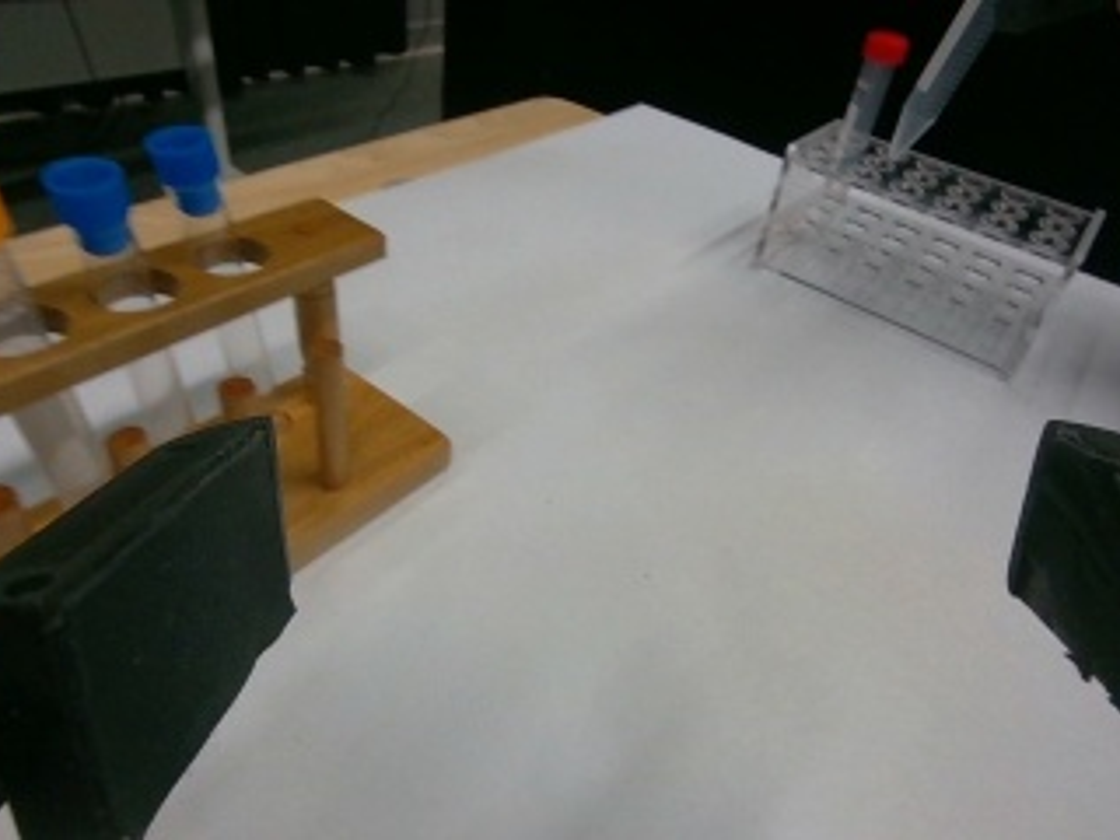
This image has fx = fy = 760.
| estimated depth of the blue cap near column 85, row 183 | 0.180m |
| est. length of the blue cap near column 85, row 183 | 0.022m |
| sensor-to-red cap near column 883, row 50 distance | 0.404m |
